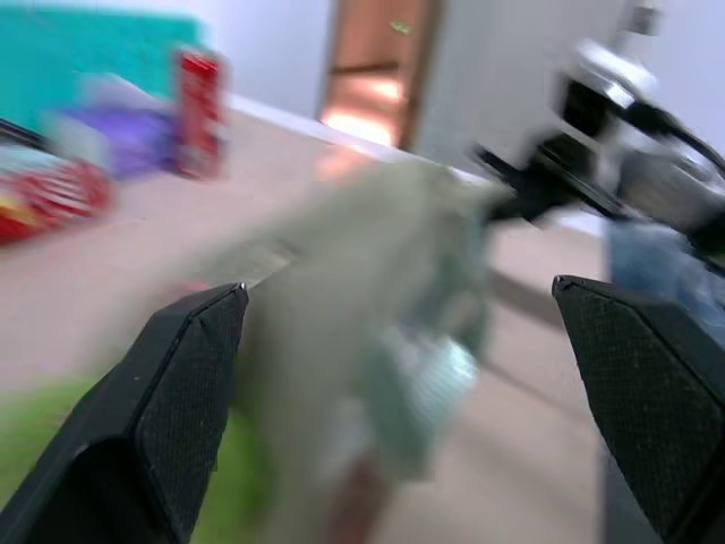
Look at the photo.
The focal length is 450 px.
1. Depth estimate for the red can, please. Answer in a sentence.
The distance between the camera and the red can comes out to 51.4 cm.
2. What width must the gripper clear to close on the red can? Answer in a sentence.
The real-world width of the red can is close to 4.6 cm.
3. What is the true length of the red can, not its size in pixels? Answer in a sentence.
Along its longest axis, the red can measures 13.9 cm.
